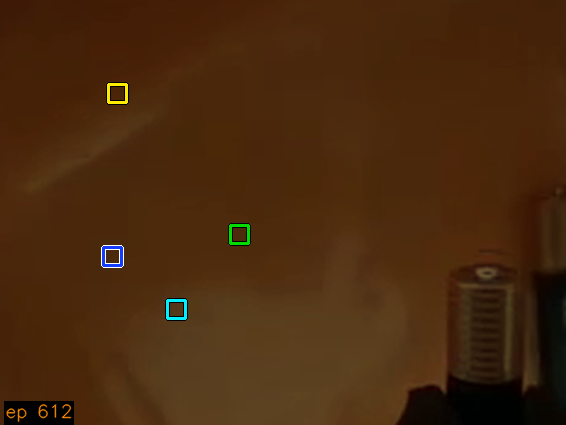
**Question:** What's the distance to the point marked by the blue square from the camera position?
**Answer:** Around 0.164 metres

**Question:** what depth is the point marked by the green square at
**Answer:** Around 0.159 metres

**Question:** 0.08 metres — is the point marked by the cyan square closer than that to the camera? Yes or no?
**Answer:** No

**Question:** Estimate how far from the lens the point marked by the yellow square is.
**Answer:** Around 0.155 metres

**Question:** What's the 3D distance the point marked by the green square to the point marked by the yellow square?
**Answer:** Around 0.034 metres

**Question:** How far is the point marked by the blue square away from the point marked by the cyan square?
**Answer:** Around 0.016 metres

